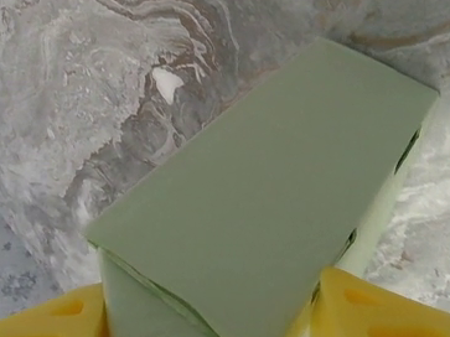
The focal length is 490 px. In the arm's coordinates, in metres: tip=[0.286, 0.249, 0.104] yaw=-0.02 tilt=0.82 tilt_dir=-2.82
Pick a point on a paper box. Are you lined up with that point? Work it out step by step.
Paper box: pixel (268, 196)
Where the gripper would land if lowered straight down: (421, 106)
Gap right in the picture ≈ -0.005 m
Gap up in the picture ≈ 0.010 m (as if seen from straight overhead; perspective puts the point's pixel below the landing spot)
Picture right, in the arm's axes = (cos(yaw), sin(yaw)) = (cos(-0.02), sin(-0.02)) = (1.000, -0.020)
Picture up, in the arm's axes = (-sin(yaw), cos(yaw)) = (0.020, 1.000)
Move = gap right · picture right + gap up · picture up = -0.005 · (1.000, -0.020) + 0.010 · (0.020, 1.000) = (-0.005, 0.010) m
Goal = tip + move = (0.286, 0.249) + (-0.005, 0.010) = (0.281, 0.259) m
Distance to move = √((-0.005)² + 0.010²) = 0.011 m
Lined up (within 0.02 m)? 0.011 < 0.02, so yes
